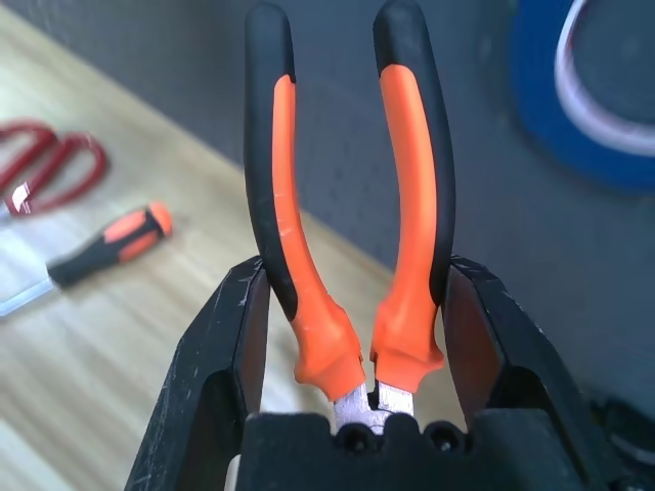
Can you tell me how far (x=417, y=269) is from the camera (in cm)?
10.4

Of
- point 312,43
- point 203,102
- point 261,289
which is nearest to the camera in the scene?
point 261,289

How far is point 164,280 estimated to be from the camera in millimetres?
292

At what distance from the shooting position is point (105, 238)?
0.928 ft

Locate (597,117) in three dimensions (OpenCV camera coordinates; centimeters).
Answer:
(11.1, -5.1, 16.2)

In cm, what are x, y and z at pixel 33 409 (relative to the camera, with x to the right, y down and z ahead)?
(-16.8, 9.6, 23.2)

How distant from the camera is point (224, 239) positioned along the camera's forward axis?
320 millimetres

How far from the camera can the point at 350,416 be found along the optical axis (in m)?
0.109

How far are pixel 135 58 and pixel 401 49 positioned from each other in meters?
0.328

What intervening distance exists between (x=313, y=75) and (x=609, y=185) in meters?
0.168

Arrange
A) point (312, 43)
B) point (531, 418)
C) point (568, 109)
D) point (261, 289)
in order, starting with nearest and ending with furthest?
point (531, 418), point (261, 289), point (568, 109), point (312, 43)

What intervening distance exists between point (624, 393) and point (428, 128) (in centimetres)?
26.4

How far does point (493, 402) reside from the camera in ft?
0.273

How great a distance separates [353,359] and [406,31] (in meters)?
0.084

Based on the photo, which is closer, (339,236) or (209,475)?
(209,475)

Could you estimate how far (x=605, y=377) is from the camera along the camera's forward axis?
0.261 metres

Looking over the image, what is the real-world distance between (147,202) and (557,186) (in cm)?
29.0

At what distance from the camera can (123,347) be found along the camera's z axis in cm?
26.1

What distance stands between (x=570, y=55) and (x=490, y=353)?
0.451 ft

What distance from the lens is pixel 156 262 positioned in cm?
30.0

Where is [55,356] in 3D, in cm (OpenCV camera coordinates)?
(-16.7, 7.0, 25.0)

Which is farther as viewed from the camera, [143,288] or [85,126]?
[85,126]

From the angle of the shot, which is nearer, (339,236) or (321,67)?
(321,67)
